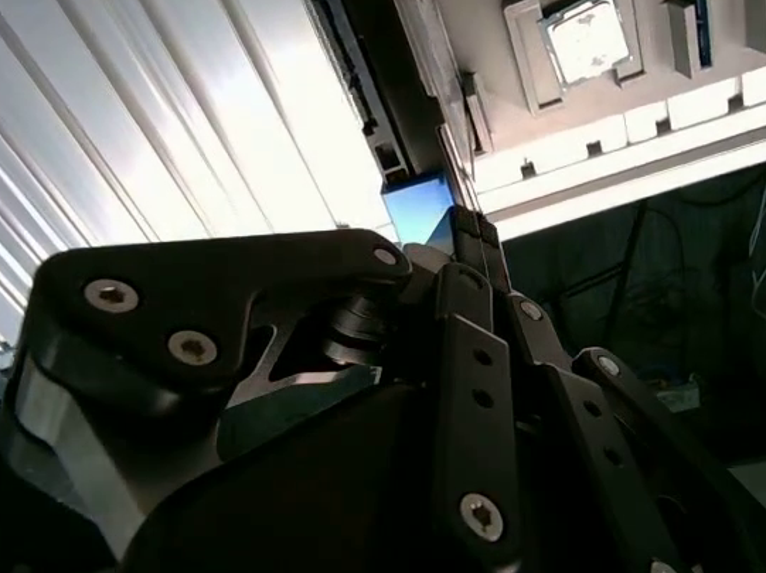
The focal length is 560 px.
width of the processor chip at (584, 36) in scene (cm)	3.6
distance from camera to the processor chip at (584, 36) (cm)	27.4
